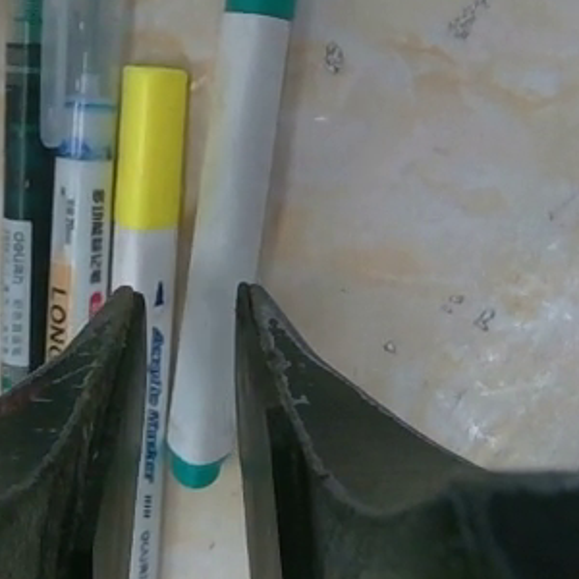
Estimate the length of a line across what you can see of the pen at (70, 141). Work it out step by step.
Actual size ≈ 1.3 cm
Opposite edges: (43, 140), (114, 143)
Apparent size = √((114 - 43)² + (143 - 140)²) = 71 px
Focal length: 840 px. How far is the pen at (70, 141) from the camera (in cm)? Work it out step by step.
Distance = focal length · actual size / apparent size = 840 · 1.3 / 71 = 15.4 cm
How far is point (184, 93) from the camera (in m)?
0.159
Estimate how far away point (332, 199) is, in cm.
16.2
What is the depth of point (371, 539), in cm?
4.4
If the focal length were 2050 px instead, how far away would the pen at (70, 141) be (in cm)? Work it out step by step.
Distance = focal length · actual size / apparent size = 2050 · 1.3 / 71 = 37.5 cm
